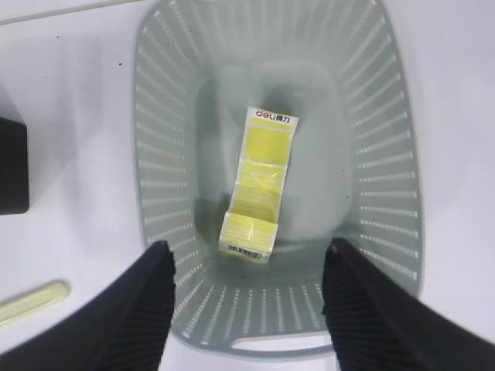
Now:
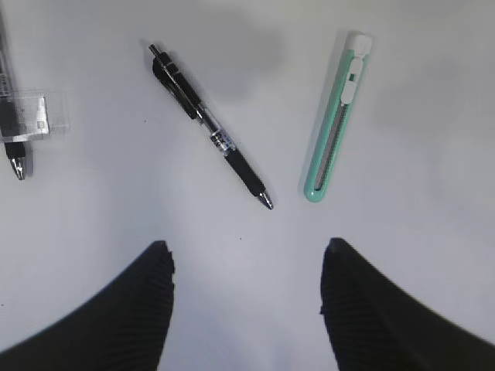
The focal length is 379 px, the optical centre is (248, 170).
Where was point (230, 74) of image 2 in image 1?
out of view
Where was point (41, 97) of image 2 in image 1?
out of view
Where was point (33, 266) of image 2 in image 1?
out of view
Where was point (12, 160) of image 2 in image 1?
out of view
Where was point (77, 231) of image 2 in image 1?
out of view
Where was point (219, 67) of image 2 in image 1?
out of view
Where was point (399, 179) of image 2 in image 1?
out of view
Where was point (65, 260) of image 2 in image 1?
out of view
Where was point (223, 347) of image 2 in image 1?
out of view
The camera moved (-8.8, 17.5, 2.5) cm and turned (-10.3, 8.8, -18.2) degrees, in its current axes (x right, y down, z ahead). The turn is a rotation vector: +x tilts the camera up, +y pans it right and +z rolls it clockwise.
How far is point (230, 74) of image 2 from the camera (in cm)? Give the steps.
Same point in image 1: out of view, so can't triangulate
Estimated depth ≈ 28.0 cm
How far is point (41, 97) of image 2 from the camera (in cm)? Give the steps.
Same point in image 1: out of view, so can't triangulate
Estimated depth ≈ 26.2 cm
